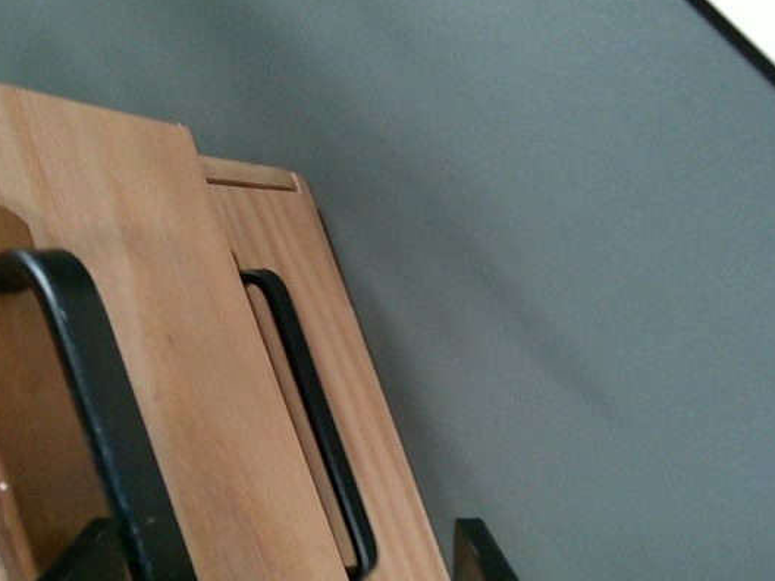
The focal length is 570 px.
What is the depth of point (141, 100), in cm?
47.0
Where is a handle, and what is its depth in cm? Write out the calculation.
Location: (266, 279)
Edges: (259, 269), (369, 573)
Size in the image = sqrt((369 - 259)^2 + (573 - 269)^2) = 323 px
Actual size: about 16.0 cm
Distance from the camera = focal length * actual size / size in the image = 570 * 16.0 / 323 = 28.2 cm
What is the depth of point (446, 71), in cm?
33.9
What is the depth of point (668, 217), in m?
0.292
